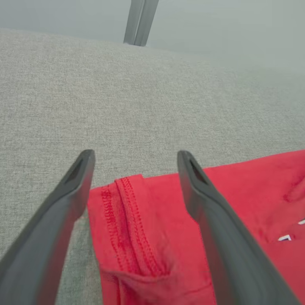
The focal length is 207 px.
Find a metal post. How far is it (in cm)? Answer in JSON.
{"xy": [140, 21], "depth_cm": 61.1}
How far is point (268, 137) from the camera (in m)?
0.26
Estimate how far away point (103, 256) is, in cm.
13.2
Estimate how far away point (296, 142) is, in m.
0.27
